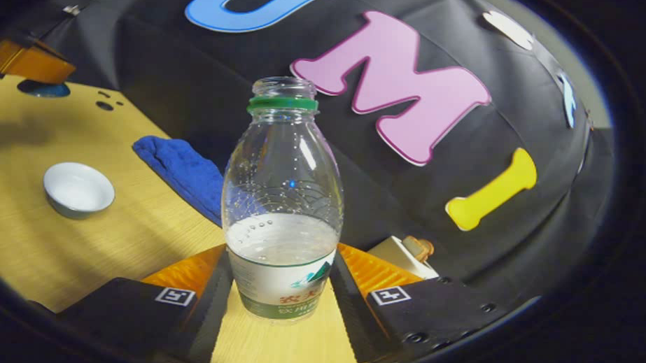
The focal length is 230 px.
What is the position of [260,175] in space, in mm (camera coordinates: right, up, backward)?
(-28, 3, -99)

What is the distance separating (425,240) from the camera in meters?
0.654

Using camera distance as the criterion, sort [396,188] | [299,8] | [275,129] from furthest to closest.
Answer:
[396,188] → [299,8] → [275,129]

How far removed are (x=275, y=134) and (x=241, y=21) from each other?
1.671ft

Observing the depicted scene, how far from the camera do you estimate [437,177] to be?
573 mm

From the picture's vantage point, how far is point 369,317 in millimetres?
73

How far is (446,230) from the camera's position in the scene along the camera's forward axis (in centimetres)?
66.0

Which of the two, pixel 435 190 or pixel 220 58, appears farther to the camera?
pixel 435 190

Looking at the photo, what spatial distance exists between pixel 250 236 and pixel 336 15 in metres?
0.546

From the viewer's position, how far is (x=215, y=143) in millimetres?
527

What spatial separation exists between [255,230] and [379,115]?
18.54 inches

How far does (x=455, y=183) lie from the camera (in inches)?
22.96

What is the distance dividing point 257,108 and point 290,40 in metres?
0.449

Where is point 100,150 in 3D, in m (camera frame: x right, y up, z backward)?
(-0.410, 0.056, -0.256)

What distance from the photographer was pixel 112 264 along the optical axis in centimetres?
15.1

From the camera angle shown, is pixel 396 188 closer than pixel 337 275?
No

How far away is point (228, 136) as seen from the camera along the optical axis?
520 millimetres

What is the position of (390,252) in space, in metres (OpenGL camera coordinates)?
(0.197, -0.229, -0.587)

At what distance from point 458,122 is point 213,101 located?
2.124 ft

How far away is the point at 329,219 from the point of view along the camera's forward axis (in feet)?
0.371

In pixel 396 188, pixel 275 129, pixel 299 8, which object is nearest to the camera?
pixel 275 129

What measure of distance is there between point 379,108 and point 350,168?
0.180 metres

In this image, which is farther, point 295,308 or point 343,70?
point 343,70
